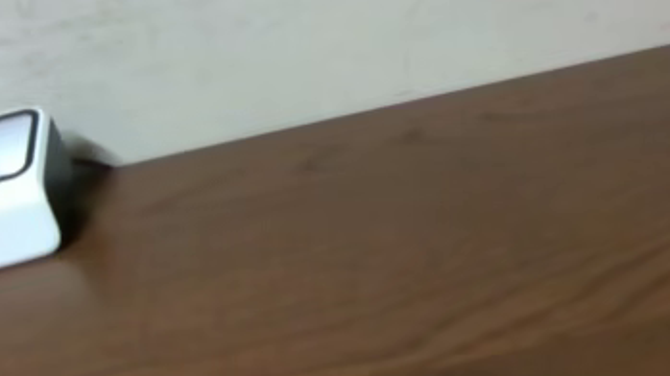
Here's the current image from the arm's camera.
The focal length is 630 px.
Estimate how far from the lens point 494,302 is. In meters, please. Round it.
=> ~0.34 m.
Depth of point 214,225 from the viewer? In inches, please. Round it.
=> ~19 in.
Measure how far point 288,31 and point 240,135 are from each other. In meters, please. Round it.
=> ~0.11 m.
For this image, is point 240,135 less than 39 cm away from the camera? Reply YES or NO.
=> NO.
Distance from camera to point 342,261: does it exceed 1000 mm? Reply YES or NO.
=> NO.
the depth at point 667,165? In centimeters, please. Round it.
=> ~42 cm.
